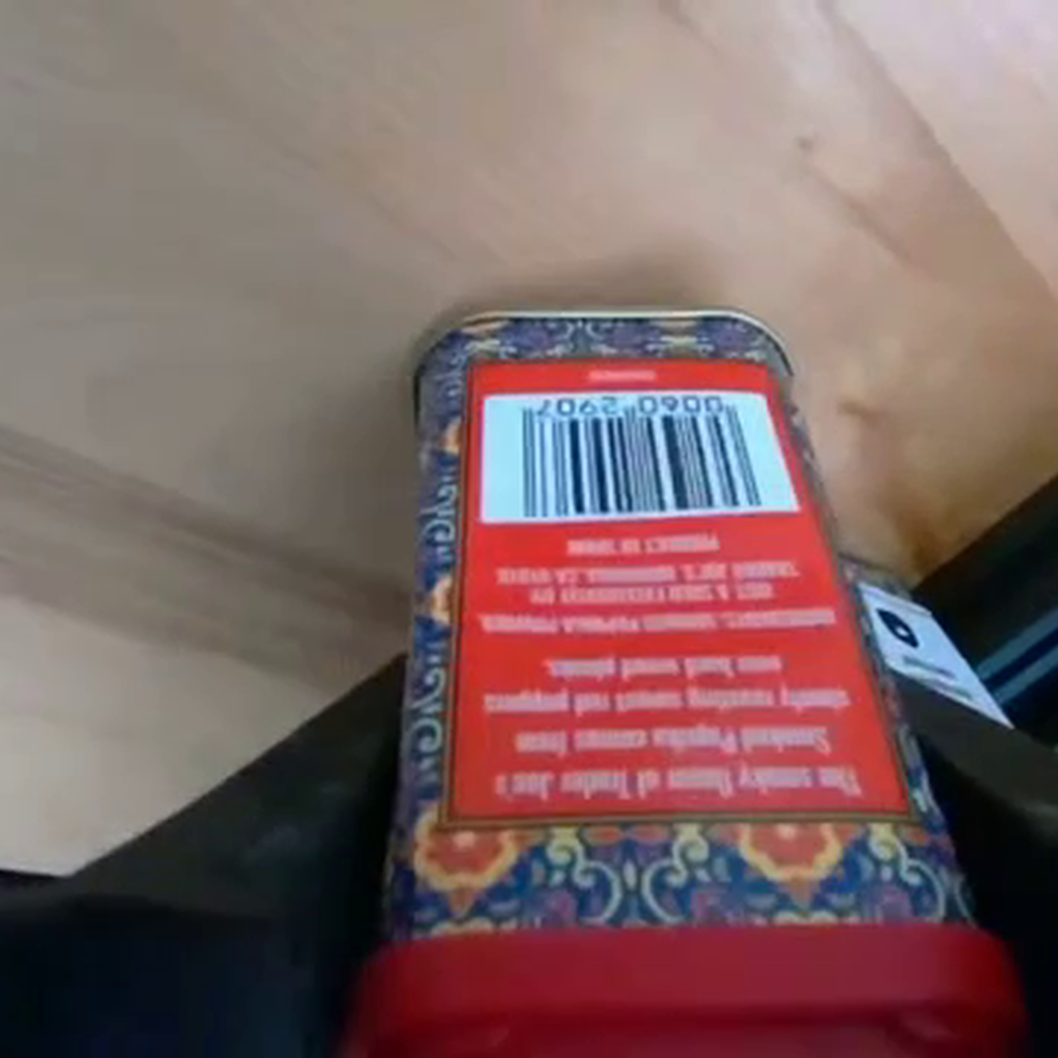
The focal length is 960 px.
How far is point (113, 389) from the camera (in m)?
0.114
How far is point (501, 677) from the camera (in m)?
0.077
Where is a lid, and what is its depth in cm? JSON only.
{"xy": [736, 988], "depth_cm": 6.0}
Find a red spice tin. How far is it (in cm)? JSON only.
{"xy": [677, 891], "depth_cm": 6.4}
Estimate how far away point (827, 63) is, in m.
0.110
